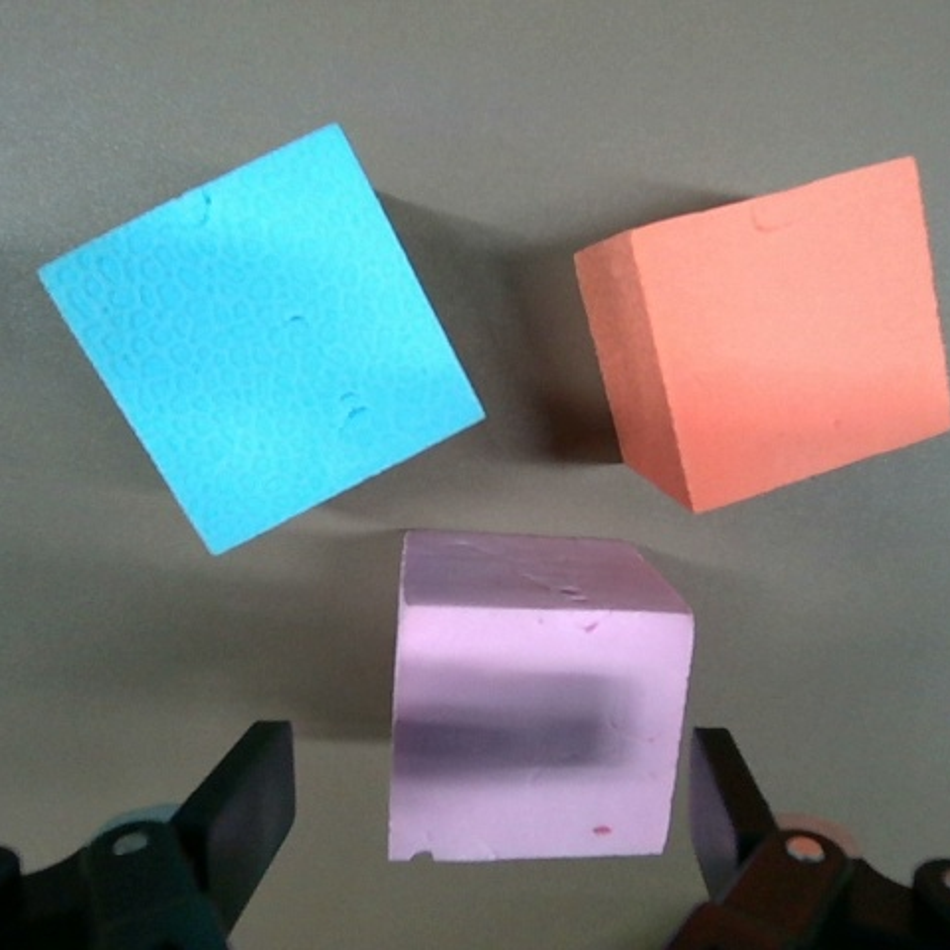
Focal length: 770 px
A vertical line starts at the photo's centre and slides sideways. To cross the light blue block located at <254, 321> before reaching a side edge, which way should it slide, right or left? Answer in JSON. Answer: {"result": "left"}
After an up-down flip of the picture, where would the light blue block located at <254, 321> sit relative to the orange block located at <764, 327>: left or right? Answer in JSON. Answer: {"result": "left"}
Suppose the planner mirrors the frame horizontally. Which side, right or left, holds the orange block located at <764, 327>? Answer in JSON. Answer: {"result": "left"}
Trimming the image upward from its lower edge, which of the pink block located at <545, 648> or the orange block located at <764, 327> is the last to be trimmed off? Answer in JSON. Answer: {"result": "the orange block"}
